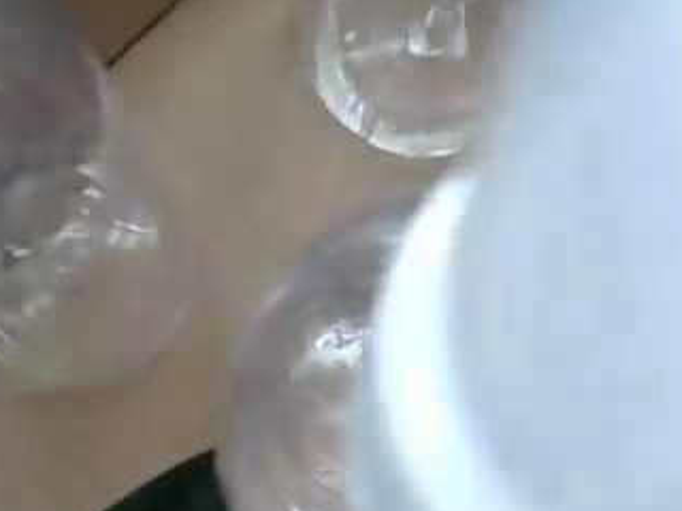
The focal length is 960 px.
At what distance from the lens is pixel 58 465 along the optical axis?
0.494 ft

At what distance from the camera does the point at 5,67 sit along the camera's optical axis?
68mm

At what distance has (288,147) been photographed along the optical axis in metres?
0.160

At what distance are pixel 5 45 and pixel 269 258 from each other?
0.091m

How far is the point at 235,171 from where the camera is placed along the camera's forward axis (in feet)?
0.522

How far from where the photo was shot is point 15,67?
0.227 feet

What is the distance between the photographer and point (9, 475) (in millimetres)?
150

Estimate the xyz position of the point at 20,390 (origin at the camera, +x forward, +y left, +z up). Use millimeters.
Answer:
(152, 51, -22)

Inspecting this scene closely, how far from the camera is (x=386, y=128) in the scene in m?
0.159

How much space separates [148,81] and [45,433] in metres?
0.060

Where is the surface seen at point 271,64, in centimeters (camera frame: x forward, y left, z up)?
(16.2, 1.2, 3.2)

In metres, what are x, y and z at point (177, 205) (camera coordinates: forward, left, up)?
(0.157, 0.027, 0.008)

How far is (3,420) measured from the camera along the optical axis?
15.1 cm

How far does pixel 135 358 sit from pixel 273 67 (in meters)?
0.054

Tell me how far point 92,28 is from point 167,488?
0.074 metres

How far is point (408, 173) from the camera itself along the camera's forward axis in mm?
161
